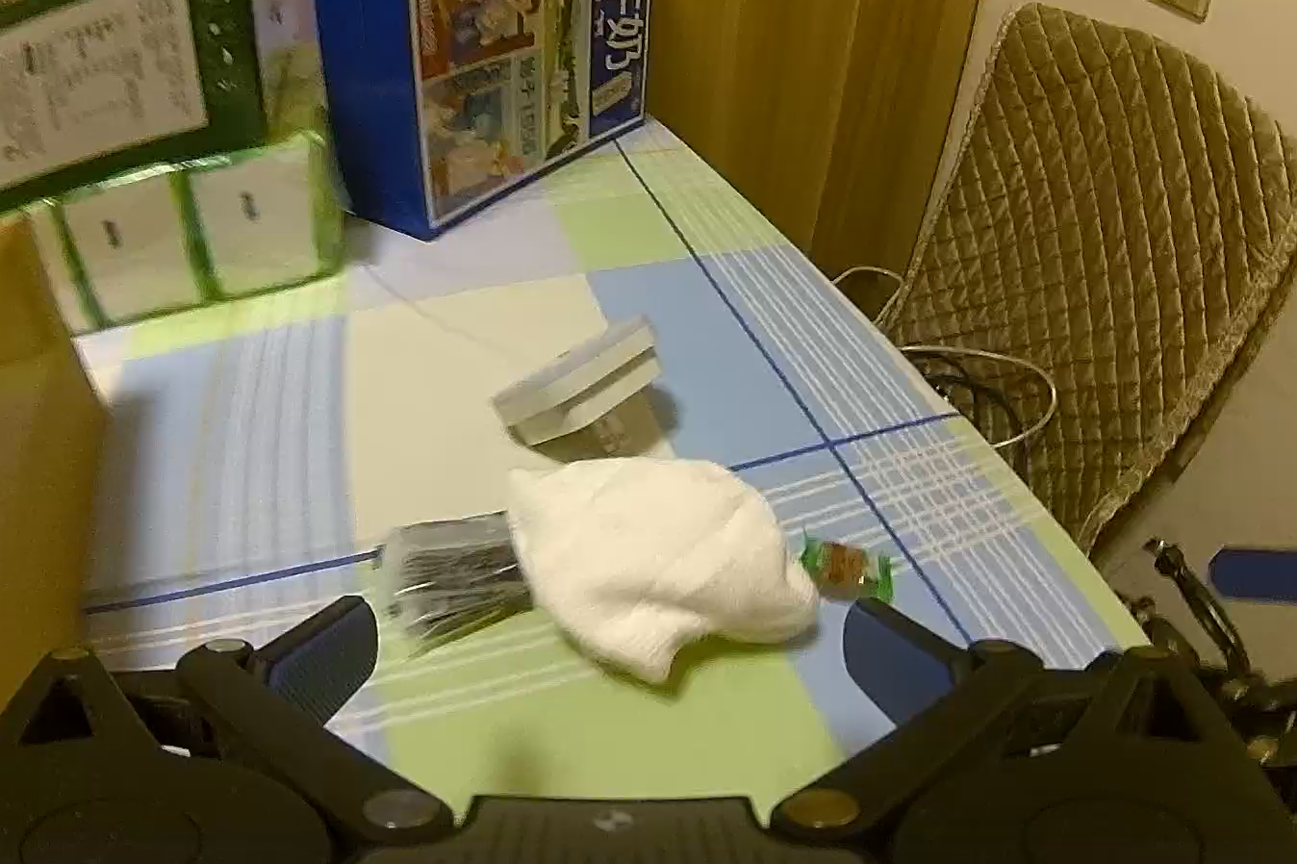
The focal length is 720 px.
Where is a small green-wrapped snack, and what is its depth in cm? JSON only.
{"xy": [849, 567], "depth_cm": 27.2}
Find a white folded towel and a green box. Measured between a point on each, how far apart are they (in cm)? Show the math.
White folded towel: at (661, 560), depth ≈ 22.8 cm
Green box: at (103, 74), depth ≈ 28.5 cm
Gap in the image plane ≈ 37.9 cm
Depth gap = 28.5 − 22.8 = 5.7 cm
Straight-line distance = √(gap in the image plane² + depth gap²) = √(37.9² + 5.7²) = 38.3 cm
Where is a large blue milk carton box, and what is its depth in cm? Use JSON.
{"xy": [488, 50], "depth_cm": 42.0}
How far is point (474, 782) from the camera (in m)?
0.217
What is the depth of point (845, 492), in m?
0.319
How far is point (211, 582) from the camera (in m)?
0.264
